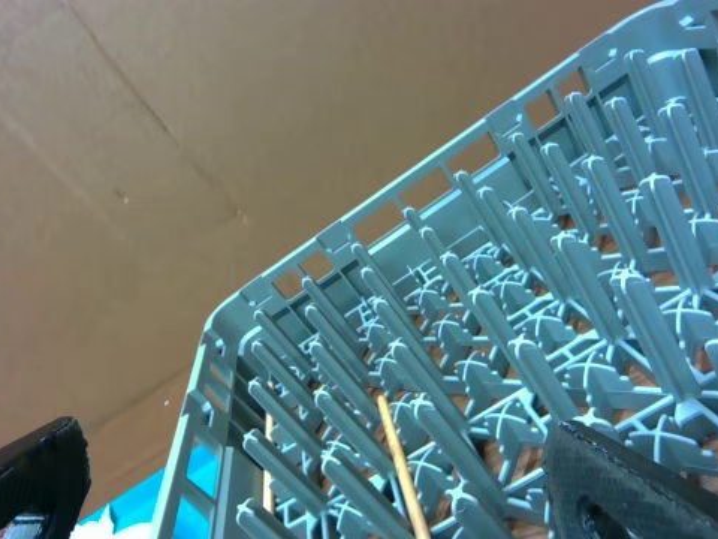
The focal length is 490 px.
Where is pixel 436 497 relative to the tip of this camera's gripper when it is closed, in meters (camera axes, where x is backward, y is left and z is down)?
(-0.186, -0.052, 0.095)

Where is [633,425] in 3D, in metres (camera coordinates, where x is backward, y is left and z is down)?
(-0.248, -0.133, 0.076)

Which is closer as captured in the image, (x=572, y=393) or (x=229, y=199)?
(x=572, y=393)

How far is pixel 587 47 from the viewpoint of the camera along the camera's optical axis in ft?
1.342

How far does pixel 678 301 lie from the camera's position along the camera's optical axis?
26.9 cm

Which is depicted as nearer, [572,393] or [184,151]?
[572,393]

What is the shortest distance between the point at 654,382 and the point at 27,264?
68.9cm

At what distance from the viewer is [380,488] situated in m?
0.307

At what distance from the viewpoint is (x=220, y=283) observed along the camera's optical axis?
0.642 meters

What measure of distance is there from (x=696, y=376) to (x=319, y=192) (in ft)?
1.447

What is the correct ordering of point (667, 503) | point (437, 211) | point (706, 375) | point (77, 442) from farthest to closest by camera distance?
point (437, 211)
point (706, 375)
point (77, 442)
point (667, 503)

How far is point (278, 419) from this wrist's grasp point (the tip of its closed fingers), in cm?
27.0

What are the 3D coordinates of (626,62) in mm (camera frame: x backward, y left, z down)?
(-412, -216, -169)

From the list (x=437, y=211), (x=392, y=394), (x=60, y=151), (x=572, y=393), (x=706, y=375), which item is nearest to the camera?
(x=706, y=375)

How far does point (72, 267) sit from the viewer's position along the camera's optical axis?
0.615 m

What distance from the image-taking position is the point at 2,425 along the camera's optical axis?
2.338ft

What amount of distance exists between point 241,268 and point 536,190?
0.374 meters

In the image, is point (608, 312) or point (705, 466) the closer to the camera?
point (705, 466)

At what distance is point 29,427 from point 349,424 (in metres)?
0.668

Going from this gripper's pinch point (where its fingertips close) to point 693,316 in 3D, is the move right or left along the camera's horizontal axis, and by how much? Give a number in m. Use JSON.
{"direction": "right", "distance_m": 0.162}

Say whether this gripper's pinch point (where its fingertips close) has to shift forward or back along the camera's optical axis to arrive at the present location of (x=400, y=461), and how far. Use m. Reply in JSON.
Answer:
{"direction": "forward", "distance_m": 0.205}

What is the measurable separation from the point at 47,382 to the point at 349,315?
1.679ft

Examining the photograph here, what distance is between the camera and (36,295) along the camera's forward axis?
24.67 inches

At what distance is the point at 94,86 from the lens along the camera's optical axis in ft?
1.730

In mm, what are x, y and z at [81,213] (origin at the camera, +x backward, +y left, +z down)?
(-585, 353, -71)

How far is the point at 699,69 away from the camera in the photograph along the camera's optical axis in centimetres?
36.5

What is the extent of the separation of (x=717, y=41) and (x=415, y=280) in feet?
0.937
